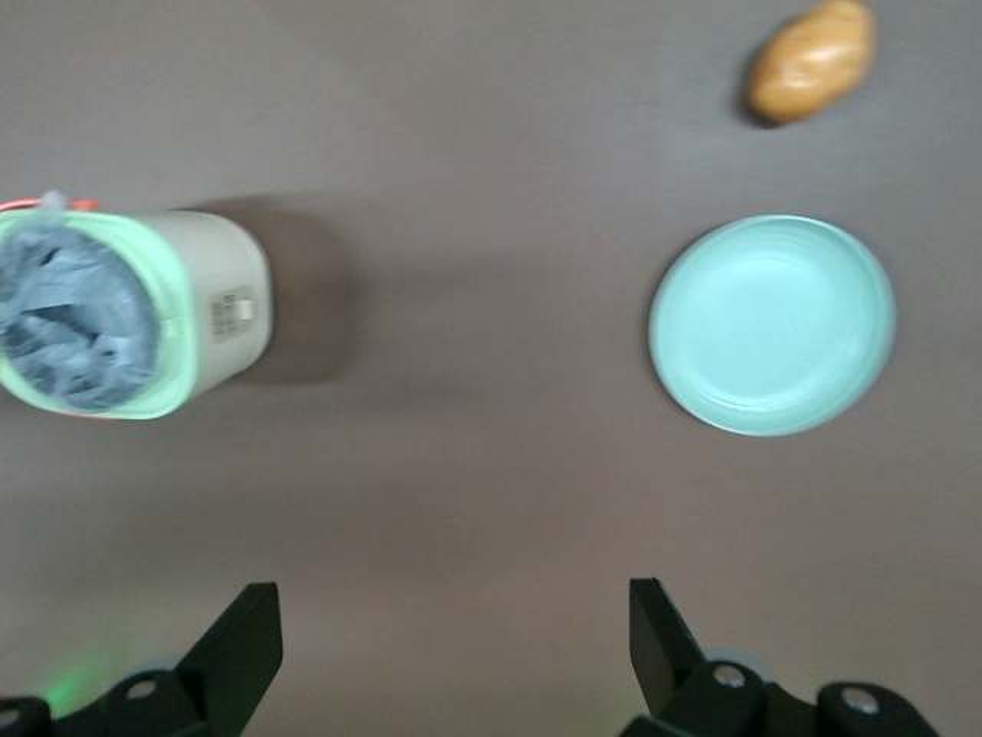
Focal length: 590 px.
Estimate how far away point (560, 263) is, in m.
0.553
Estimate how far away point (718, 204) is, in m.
0.520
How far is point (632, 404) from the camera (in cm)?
58.0
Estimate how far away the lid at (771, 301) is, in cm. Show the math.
Actual size ≈ 19.9 cm
Opposite edges: (771, 215), (771, 435)
Size in pixels = 435 − 215 = 220 px
Depth = focal length × actual size / size in pixels = 590 × 19.9 / 220 = 53.4 cm
